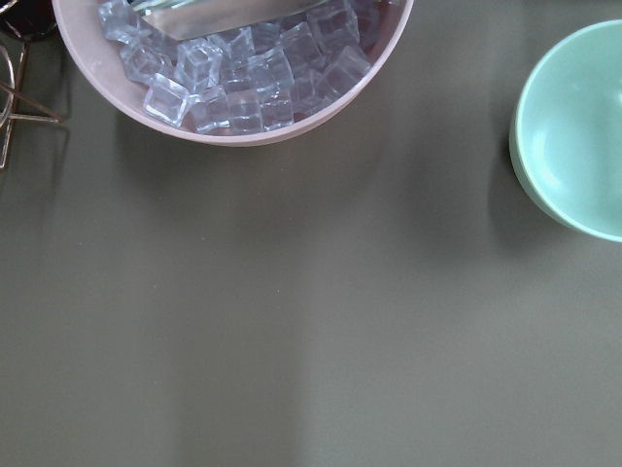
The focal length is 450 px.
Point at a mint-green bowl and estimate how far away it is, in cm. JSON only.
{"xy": [567, 125], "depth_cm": 31.8}
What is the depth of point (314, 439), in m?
0.319
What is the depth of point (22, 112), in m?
0.342
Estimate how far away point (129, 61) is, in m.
0.280
